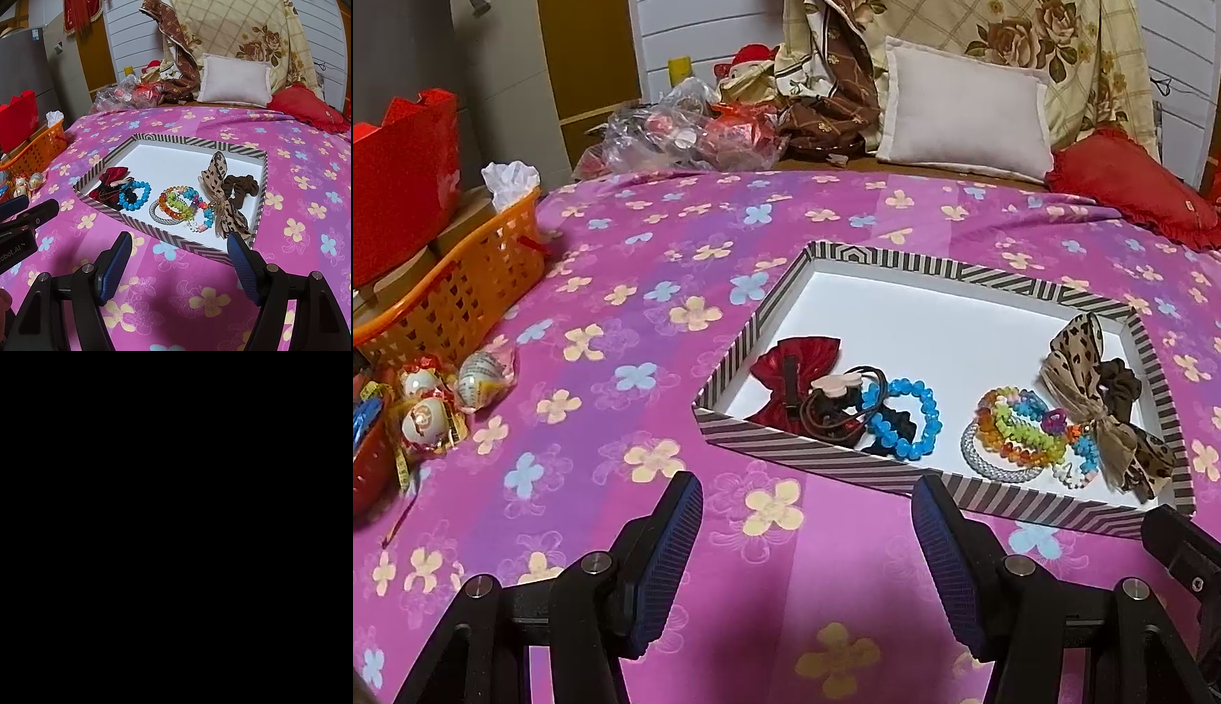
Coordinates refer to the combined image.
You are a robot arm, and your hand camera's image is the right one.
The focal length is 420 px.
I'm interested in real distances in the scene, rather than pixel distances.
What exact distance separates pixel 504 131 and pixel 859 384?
64.71 inches

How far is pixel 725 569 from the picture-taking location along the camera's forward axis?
0.21m

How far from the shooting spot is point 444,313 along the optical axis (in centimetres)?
33.8

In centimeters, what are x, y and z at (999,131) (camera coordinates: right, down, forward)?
(45.2, -49.4, 75.1)

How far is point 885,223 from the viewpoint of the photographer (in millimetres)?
511

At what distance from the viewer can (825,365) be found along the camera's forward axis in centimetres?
30.4

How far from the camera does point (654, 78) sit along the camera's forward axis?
1.02 meters

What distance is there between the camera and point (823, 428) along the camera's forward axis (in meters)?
0.25

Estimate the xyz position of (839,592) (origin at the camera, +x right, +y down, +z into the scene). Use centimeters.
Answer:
(2.6, 12.5, 19.4)

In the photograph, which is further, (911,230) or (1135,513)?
(911,230)

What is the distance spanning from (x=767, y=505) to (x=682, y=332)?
190mm

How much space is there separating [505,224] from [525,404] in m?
0.23

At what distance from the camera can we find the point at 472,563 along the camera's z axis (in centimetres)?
20.7

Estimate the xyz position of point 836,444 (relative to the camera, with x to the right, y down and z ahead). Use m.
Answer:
(0.029, 0.055, 0.247)

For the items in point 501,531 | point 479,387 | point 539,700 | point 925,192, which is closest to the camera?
point 539,700

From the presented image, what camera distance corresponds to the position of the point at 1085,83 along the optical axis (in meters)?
0.68

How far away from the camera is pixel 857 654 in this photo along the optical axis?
16.8 cm

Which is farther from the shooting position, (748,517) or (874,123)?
(874,123)

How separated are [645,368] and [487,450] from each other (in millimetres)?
161

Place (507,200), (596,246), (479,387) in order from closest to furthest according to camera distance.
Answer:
(479,387) → (507,200) → (596,246)

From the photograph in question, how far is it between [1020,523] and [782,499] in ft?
0.48

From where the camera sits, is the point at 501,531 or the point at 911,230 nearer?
the point at 501,531

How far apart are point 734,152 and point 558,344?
0.60m
